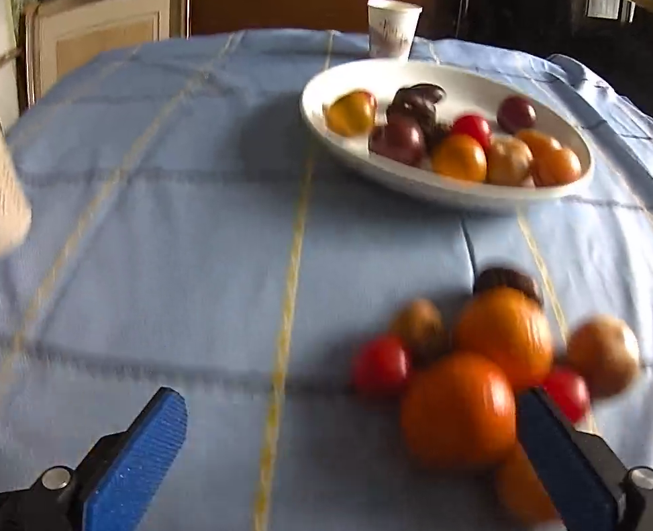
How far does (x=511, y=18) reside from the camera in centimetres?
105.2

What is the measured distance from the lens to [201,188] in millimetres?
287

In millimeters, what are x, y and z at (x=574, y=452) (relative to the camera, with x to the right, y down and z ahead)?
(54, 41, 72)

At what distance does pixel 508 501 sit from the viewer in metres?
0.129

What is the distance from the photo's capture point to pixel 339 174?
30.3 centimetres

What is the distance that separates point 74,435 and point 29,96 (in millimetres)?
1554

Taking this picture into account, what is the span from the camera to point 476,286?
20.7 centimetres

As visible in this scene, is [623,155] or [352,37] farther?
[352,37]

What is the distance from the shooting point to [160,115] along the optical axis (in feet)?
1.239

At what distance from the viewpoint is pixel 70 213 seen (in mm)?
269

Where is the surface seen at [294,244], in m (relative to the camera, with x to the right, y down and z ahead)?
(-0.020, -0.013, 0.250)

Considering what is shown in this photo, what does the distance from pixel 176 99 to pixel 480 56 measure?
1.530ft

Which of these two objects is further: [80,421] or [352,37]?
[352,37]

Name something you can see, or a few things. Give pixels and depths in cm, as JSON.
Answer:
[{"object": "bowl", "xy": [356, 158], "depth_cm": 26.1}, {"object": "tabletop", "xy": [195, 212], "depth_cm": 26.9}]

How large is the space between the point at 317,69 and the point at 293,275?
35.3cm

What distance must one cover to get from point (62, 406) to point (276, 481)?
113mm

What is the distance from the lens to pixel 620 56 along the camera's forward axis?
42.13 inches

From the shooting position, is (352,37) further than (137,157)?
Yes
